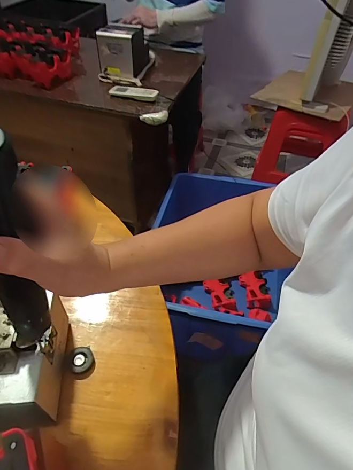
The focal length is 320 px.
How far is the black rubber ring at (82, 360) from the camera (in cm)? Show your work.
Edges: (83, 346), (83, 374)
True span: about 3.3 cm
Span in pixels = 374 - 346 = 28 px
Depth = focal length * true span / span in pixels = 320 * 3.3 / 28 = 37.7 cm
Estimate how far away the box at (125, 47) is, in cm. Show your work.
Edges: (122, 24), (122, 78)
True span: about 18.2 cm
Span in pixels = 78 - 24 = 54 px
Depth = focal length * true span / span in pixels = 320 * 18.2 / 54 = 107.9 cm
